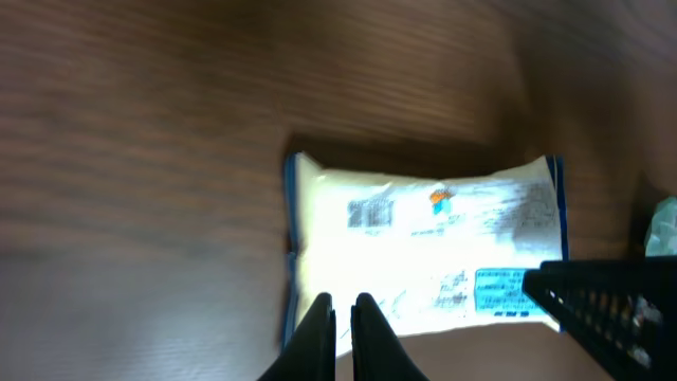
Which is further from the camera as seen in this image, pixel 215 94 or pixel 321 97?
pixel 321 97

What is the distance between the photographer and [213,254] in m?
0.204

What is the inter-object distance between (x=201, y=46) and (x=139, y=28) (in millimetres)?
31

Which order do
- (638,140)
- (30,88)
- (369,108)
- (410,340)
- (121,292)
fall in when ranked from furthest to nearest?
(638,140) → (410,340) → (369,108) → (121,292) → (30,88)

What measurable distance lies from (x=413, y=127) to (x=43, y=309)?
0.244m

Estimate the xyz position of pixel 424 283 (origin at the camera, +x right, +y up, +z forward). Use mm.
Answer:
(54, -59, 222)

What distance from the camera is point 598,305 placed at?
0.582 ft

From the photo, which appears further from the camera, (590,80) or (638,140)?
(638,140)

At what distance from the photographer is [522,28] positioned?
284 mm

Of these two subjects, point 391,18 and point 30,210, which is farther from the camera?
point 391,18

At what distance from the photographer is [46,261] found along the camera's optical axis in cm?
17.3

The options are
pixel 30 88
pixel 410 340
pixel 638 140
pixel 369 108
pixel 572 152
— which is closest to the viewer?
pixel 30 88

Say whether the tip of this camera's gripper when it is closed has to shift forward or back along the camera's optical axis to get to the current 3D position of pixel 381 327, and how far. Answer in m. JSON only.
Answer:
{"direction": "back", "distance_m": 0.021}

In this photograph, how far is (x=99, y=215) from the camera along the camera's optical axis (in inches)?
7.08

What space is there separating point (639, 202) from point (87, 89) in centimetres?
50.6

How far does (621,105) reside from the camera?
348 mm

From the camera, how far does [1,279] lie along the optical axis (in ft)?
0.547

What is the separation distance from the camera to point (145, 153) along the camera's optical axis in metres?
0.185

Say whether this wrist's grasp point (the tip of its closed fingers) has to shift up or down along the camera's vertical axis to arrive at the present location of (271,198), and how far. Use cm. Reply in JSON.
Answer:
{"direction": "up", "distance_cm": 2.9}

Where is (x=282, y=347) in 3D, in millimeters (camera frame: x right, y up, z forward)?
(-39, -104, 227)

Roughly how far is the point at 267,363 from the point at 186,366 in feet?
0.161

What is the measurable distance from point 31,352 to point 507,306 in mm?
286

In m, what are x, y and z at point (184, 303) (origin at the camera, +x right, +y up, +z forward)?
(-0.092, -0.066, 0.201)

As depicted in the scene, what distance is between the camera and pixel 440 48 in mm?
254

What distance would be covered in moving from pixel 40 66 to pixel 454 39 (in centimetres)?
25.5

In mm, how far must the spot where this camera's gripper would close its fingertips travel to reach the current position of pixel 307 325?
22

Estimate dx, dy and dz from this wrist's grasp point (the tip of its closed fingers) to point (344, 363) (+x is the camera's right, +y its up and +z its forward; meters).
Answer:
(0.003, -0.091, 0.152)
